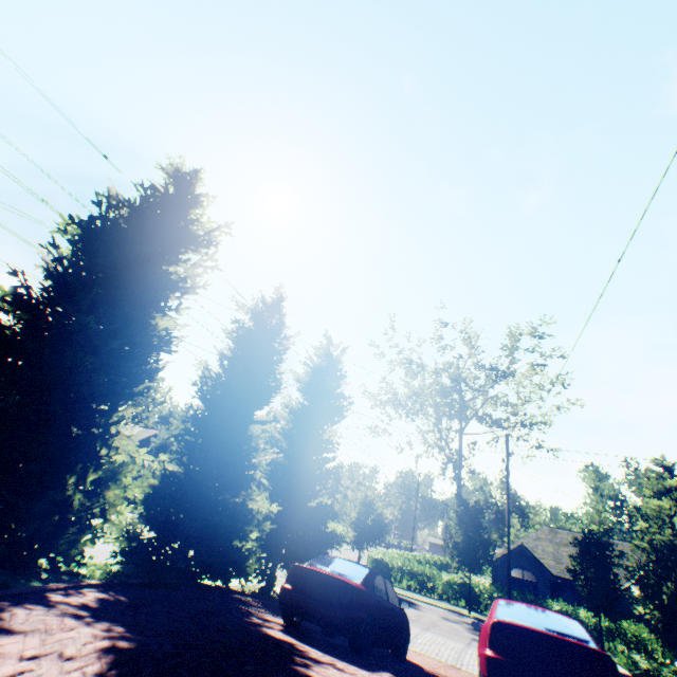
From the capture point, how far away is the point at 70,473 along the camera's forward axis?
19.9 feet

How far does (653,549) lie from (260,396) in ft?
53.2

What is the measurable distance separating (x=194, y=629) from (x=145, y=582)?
3014mm

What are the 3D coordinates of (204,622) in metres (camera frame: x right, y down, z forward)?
(-2.31, 4.90, 5.84)

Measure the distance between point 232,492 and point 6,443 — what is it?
37.1 m

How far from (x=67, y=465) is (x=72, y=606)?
2352mm

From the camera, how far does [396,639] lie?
27.6 ft

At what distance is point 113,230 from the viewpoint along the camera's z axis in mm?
7820

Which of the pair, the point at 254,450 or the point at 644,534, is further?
the point at 644,534

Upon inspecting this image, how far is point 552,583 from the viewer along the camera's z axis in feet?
100

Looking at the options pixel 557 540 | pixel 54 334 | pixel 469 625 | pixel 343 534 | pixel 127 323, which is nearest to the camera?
pixel 54 334

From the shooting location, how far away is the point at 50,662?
128 inches

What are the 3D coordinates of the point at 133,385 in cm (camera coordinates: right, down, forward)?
(-470, 108, 778)

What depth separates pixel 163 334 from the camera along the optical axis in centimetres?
794

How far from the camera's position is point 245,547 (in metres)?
11.0

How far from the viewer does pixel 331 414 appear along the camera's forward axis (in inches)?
703

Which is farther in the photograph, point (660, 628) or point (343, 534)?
point (343, 534)

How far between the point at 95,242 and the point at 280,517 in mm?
11410

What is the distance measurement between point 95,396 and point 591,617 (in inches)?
1123

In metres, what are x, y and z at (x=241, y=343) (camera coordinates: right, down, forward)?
(-3.72, 0.18, 13.02)

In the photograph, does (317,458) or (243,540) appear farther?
(317,458)

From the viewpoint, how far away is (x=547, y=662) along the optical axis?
4926mm

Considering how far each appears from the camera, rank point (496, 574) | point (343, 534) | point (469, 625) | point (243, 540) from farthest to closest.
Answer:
point (343, 534), point (496, 574), point (469, 625), point (243, 540)
